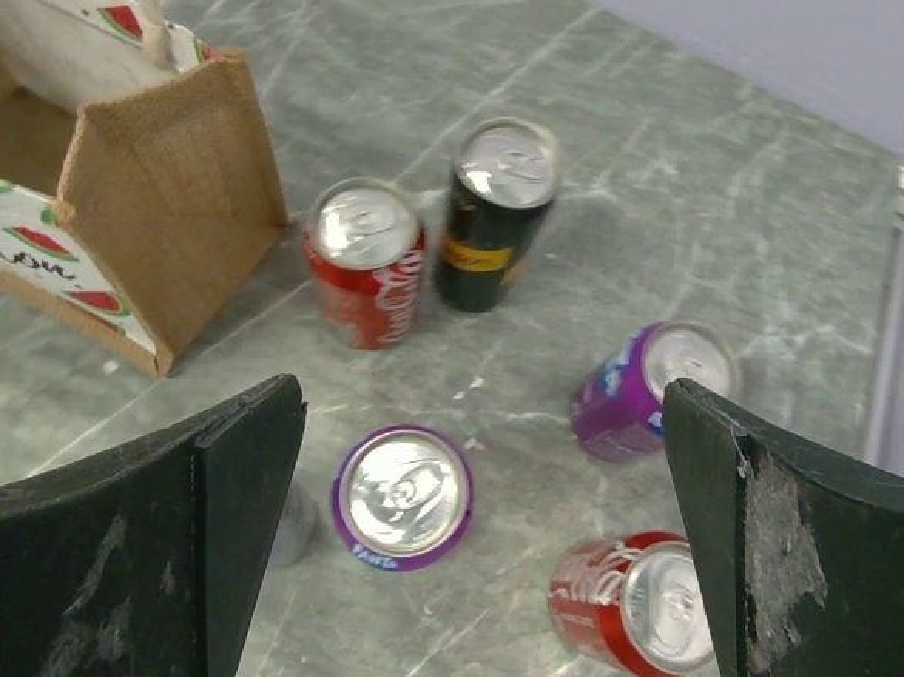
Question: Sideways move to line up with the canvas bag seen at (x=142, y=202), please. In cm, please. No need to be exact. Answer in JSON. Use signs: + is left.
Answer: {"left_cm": 17}

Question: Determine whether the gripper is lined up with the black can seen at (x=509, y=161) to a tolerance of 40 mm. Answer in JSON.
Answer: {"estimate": false}

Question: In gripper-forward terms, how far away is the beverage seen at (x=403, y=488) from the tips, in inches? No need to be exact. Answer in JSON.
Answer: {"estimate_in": 1}

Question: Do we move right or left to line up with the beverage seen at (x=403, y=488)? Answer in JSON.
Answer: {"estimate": "left"}

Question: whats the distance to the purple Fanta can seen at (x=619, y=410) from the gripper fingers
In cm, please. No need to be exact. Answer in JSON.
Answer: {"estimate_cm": 19}

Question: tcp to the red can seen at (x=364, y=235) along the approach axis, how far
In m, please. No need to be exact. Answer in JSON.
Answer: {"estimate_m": 0.15}

